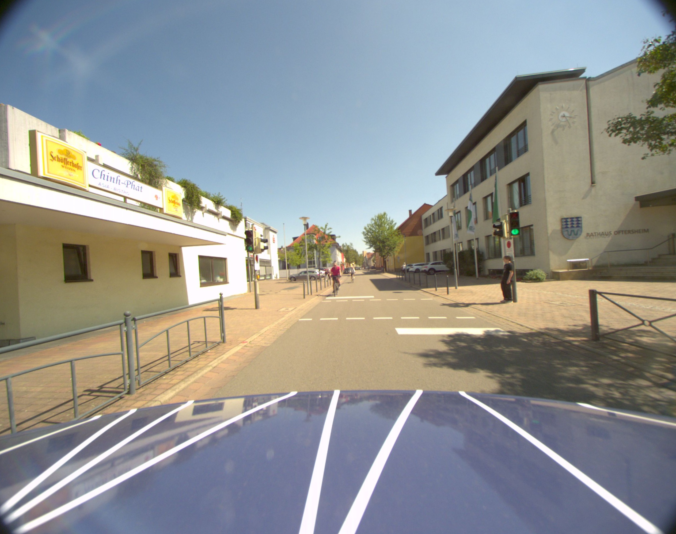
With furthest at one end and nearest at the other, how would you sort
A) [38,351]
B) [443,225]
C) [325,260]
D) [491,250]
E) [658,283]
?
[325,260] > [443,225] > [491,250] > [658,283] > [38,351]

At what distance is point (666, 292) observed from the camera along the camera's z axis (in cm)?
870

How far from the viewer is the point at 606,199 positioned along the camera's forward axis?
13.6 meters

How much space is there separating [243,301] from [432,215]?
125 ft

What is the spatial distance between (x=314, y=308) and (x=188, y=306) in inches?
226

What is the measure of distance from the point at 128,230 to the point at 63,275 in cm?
246

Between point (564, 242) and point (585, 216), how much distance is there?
1776 millimetres

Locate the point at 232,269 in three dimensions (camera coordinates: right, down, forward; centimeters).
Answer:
(-659, 19, 1522)

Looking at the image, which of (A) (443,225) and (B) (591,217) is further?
(A) (443,225)

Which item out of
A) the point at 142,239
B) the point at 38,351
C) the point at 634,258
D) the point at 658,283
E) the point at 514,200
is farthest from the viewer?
the point at 514,200

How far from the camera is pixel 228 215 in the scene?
14.6 m

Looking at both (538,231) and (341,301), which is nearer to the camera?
(341,301)

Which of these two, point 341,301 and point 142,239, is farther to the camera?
point 341,301

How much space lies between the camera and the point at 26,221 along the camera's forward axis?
4.51 m

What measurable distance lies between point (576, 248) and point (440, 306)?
10.7m

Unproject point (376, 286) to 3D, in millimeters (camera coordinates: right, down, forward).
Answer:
(3123, 1573, 19834)

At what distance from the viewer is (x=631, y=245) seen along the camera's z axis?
13532mm

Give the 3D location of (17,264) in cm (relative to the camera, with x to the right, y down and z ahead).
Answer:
(-704, -6, 534)

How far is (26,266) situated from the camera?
18.0 feet

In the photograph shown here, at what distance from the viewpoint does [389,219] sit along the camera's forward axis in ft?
157

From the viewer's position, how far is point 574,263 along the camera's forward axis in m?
13.3

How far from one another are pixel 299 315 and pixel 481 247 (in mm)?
19165

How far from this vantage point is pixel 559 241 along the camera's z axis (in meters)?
13.8
